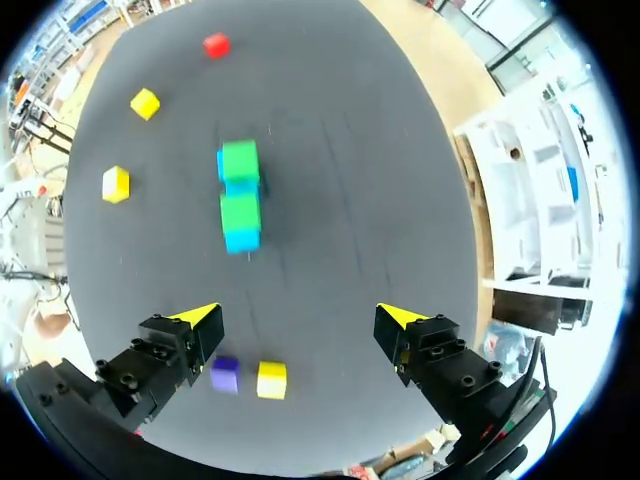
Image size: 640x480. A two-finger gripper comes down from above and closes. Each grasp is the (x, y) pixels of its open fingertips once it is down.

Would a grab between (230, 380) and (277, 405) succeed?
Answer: No

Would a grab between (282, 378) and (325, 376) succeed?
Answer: No

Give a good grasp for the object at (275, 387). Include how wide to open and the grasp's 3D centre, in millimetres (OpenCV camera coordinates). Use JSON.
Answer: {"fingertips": [[250, 375], [294, 378]], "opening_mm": 52, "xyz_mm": [-41, 170, 205]}

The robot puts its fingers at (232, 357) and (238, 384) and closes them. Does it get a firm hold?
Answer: Yes

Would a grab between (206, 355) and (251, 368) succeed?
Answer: Yes

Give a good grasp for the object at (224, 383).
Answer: [[208, 367], [250, 373]]

